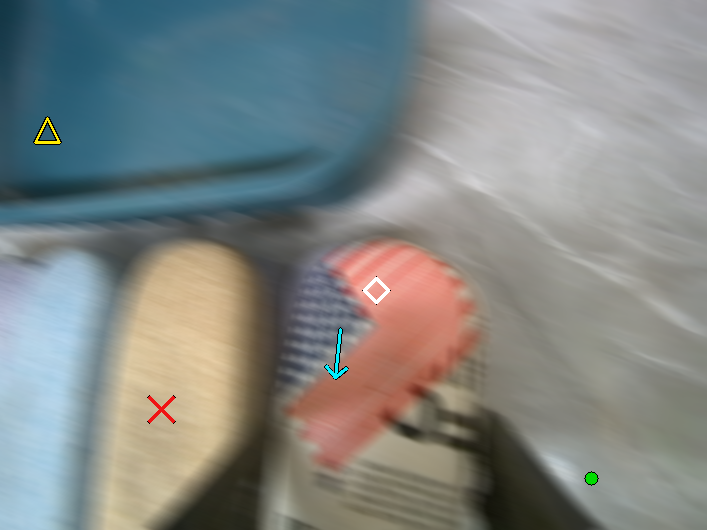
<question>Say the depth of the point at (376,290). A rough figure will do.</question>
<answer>9cm</answer>
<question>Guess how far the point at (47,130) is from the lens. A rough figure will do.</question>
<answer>26cm</answer>
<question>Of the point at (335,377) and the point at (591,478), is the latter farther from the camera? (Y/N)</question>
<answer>Y</answer>
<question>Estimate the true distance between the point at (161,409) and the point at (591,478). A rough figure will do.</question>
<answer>18cm</answer>
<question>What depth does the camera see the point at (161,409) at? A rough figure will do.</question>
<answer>11cm</answer>
